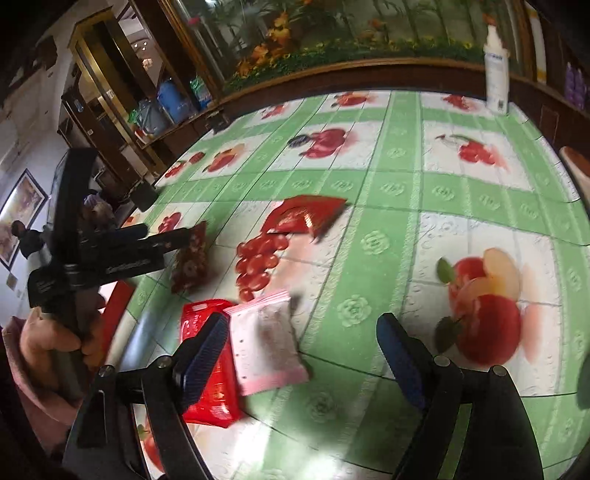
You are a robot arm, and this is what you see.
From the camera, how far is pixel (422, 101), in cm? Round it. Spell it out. thirty centimetres
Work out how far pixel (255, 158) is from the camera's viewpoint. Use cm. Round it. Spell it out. thirty-three centimetres
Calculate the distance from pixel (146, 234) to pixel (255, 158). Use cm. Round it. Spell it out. twenty centimetres
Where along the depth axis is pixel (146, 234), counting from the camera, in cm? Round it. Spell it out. twenty-three centimetres
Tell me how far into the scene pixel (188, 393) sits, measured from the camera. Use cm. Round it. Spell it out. six centimetres
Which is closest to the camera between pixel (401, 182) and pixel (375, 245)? pixel (375, 245)
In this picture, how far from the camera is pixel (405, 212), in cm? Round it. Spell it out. eighteen centimetres
